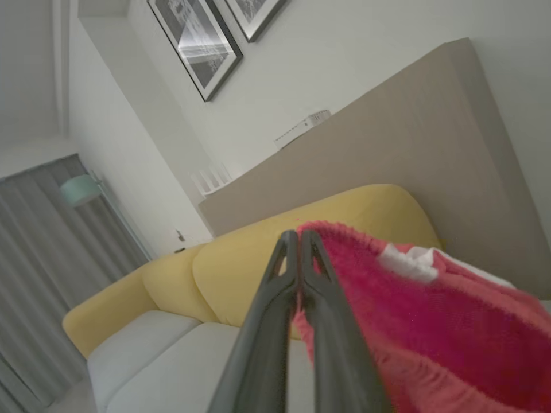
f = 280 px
1. Please verify whether the lens is less than 0.3 meters from the beige panel at pixel <419, 154>. Write 1 for yes and 0 for no.
0
2. What's the range from the camera to the surface at <92, 221>, in m?
3.17
3. So which is further, the surface at <37, 175> or the surface at <83, 49>?
surface at <37, 175>
4. Nearer to camera: the surface at <60, 43>, or the surface at <310, 76>?
surface at <310, 76>
5. Looking at this photo, is the surface at <195, 309> or the surface at <128, 145> farther from where the picture was taken?
surface at <128, 145>
6. how far between the surface at <310, 76> and the beige panel at pixel <419, 154>
[m]
0.61
